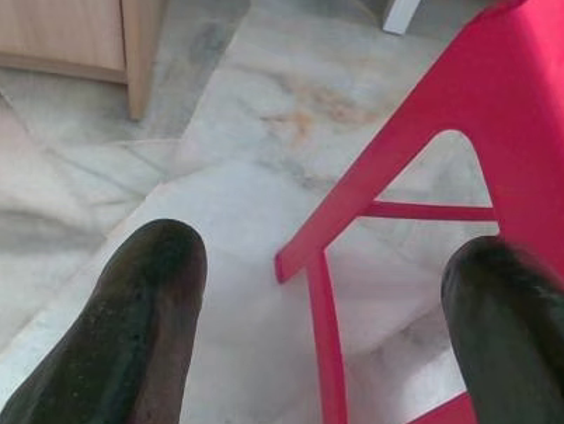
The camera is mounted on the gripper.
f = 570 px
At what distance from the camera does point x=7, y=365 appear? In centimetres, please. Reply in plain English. I'd say 58.2 centimetres.
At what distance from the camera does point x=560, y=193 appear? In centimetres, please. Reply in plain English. I'd say 25.6 centimetres.
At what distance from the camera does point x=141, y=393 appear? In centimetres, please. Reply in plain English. I'd say 6.1 centimetres.
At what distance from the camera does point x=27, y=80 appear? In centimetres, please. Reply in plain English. I'd say 75.6 centimetres.
